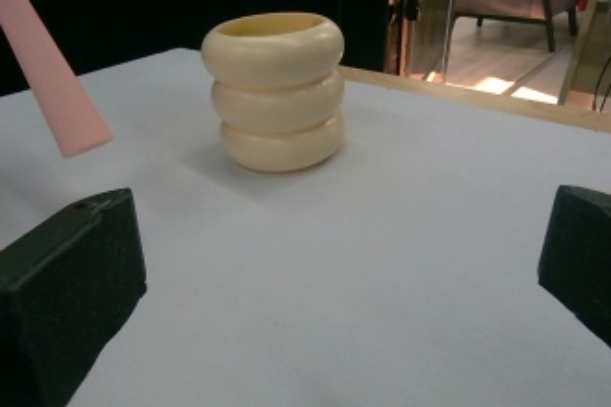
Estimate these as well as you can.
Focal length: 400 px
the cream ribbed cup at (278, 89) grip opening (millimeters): 96
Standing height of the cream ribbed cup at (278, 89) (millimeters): 98
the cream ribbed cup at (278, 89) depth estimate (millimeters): 272
